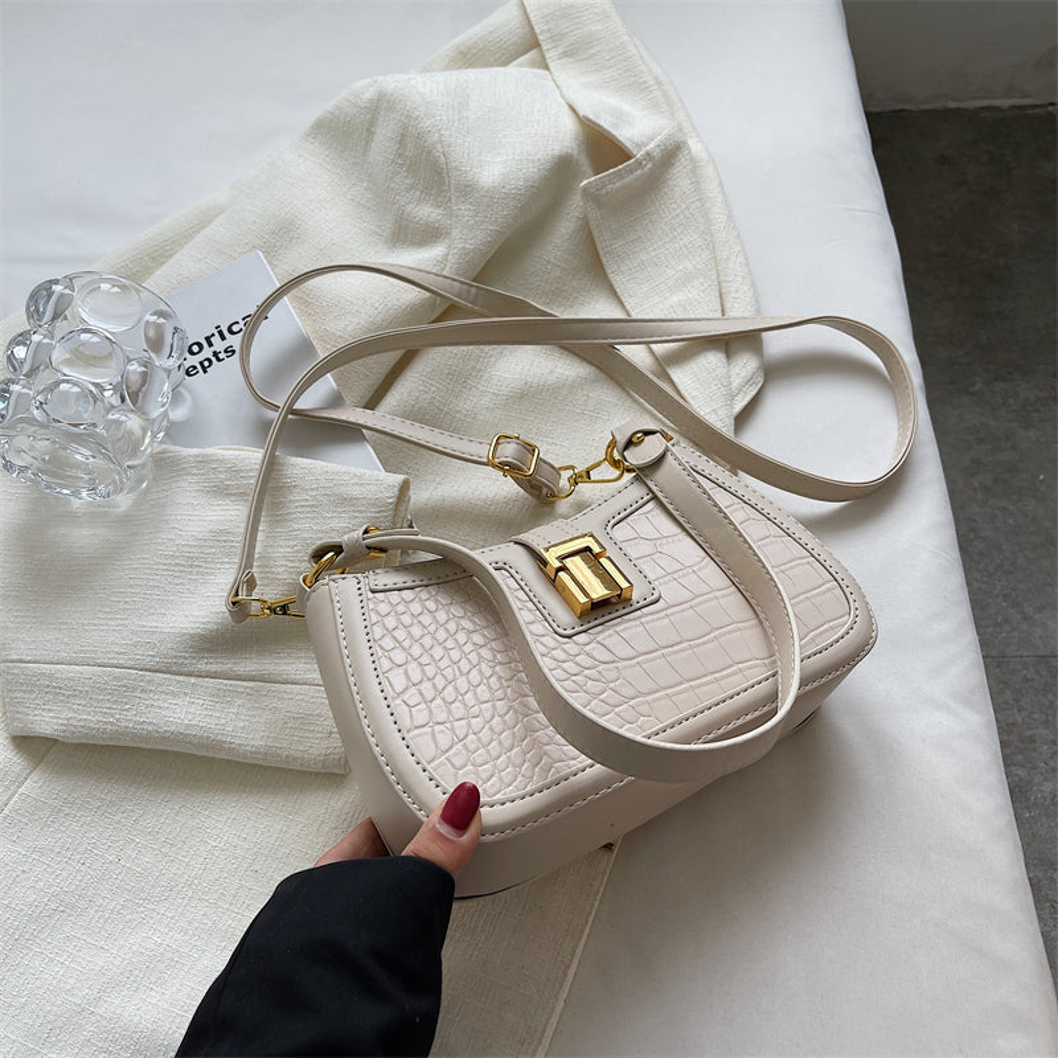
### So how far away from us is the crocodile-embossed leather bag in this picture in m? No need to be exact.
0.57 meters.

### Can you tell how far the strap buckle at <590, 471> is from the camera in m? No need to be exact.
0.65 meters.

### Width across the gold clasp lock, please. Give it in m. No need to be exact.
0.03 meters.

